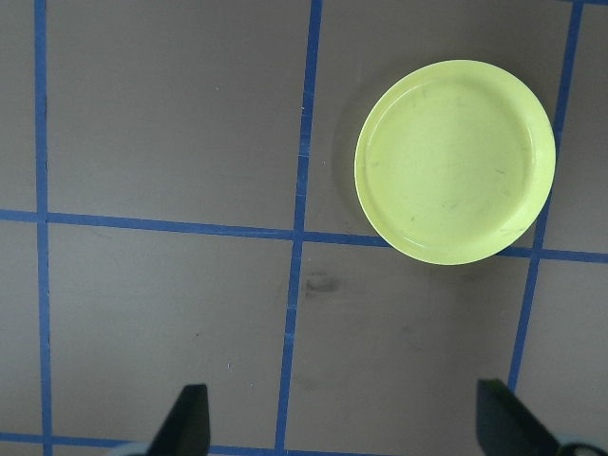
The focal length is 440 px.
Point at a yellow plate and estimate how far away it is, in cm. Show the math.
Pixel: (454, 157)
Opposite edges: (454, 61), (454, 263)
Span in the image = 263 − 61 = 202 px
Actual span ≈ 18.5 cm
Depth = focal length × actual span / span in the image = 440 × 18.5 / 202 = 40.3 cm
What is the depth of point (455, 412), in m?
0.467
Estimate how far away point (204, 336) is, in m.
0.444
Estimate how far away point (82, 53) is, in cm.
39.1
